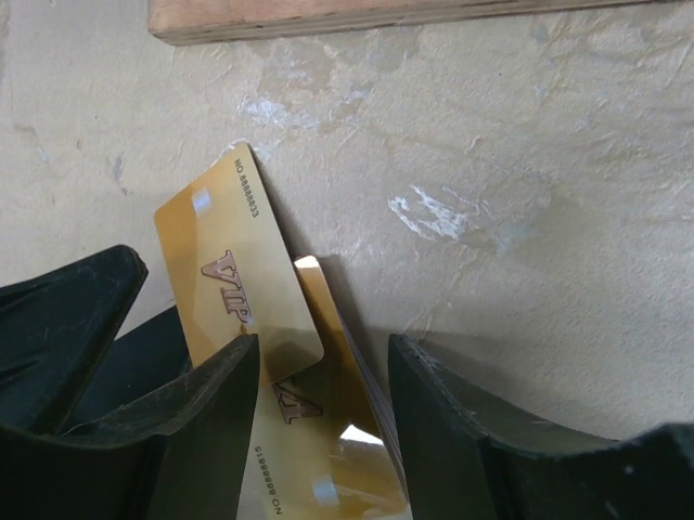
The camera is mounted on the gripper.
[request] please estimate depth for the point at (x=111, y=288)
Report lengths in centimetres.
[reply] roughly 13.2 centimetres
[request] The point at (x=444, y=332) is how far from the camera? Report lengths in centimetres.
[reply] roughly 14.7 centimetres
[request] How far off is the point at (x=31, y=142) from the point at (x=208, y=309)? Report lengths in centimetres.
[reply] roughly 13.9 centimetres
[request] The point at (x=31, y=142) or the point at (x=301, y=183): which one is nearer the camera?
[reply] the point at (x=301, y=183)
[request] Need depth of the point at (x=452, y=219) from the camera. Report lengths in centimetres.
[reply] roughly 14.5 centimetres
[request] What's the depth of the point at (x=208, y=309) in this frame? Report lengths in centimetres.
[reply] roughly 17.2 centimetres
